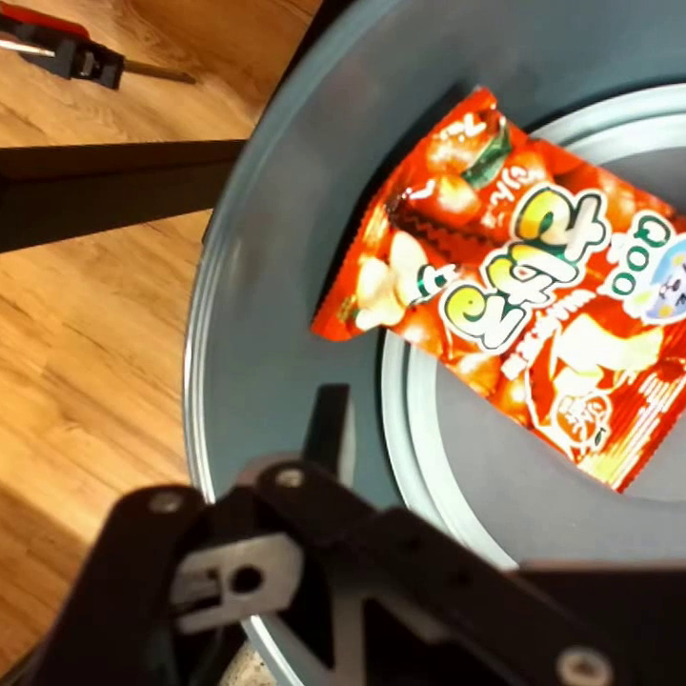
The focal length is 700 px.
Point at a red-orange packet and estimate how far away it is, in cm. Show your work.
Location: (579, 298)
Opposite edges: (486, 398), (611, 174)
Size in pixels = sqrt((611 - 486)**2 + (398 - 174)**2) = 257 px
Real size ~ 8.8 cm
Depth = focal length * real size / size in pixels = 700 * 8.8 / 257 = 24.0 cm
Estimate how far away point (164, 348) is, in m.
1.387
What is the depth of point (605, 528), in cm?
29.6
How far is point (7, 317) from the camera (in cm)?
145.9
